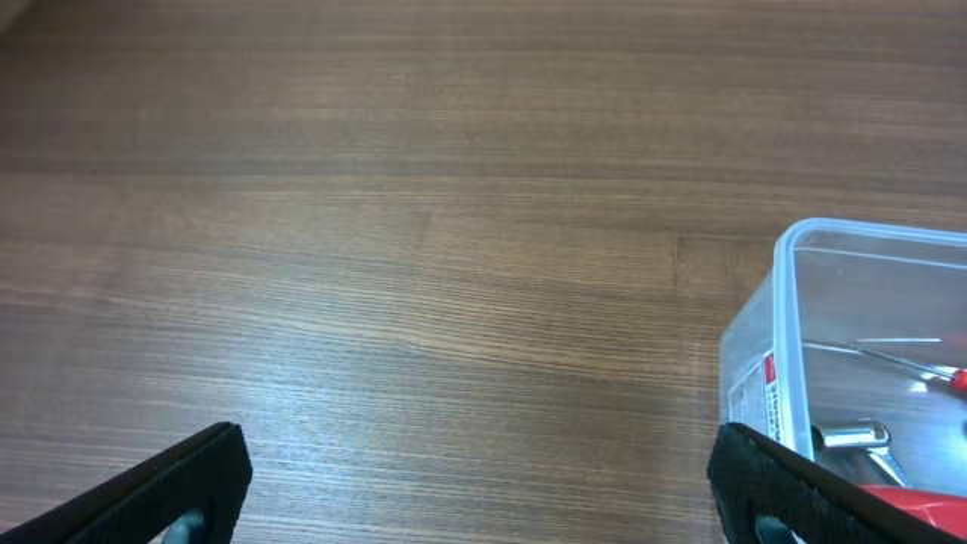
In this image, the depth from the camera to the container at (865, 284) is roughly 222 mm.
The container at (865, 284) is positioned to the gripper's right.
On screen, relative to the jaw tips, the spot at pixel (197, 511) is lower.
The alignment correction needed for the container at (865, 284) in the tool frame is 175 mm right and 30 mm down.
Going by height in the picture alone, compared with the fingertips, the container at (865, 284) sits higher.
